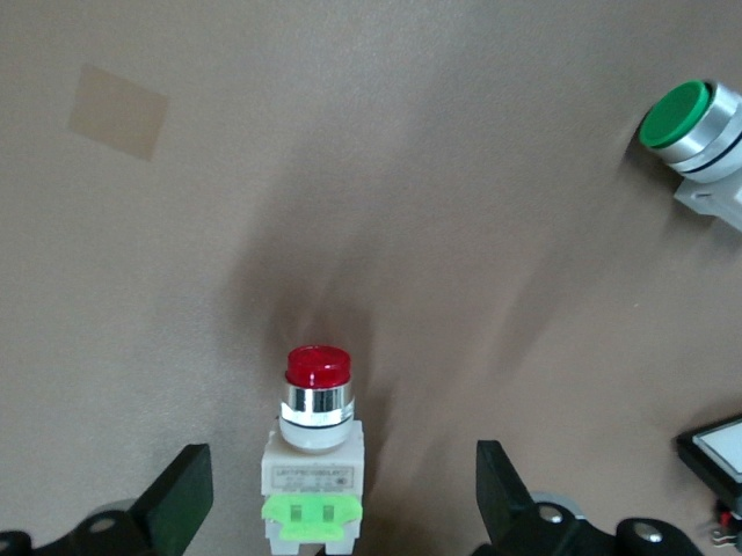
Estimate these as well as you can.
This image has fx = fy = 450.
The red button located at (315, 365) is positioned to the gripper's left.
With the gripper as reference, the green-capped button located at (674, 116) sits to the right.
Viewed through the wrist-mounted camera, the red button located at (315, 365) is displaced vertically from the gripper's boresight by 1.3 inches up.
In the end effector frame, the vertical misalignment between the approach axis and the green-capped button located at (674, 116) is 4.7 inches up.
